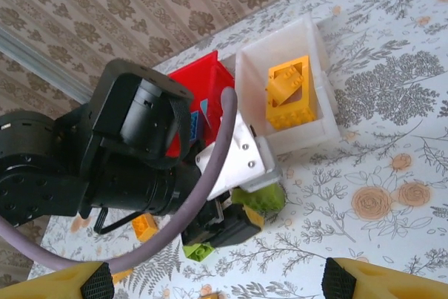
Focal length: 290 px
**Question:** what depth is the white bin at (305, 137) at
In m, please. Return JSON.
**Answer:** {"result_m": 0.363}

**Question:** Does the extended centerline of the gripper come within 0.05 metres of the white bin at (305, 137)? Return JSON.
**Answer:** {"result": false}

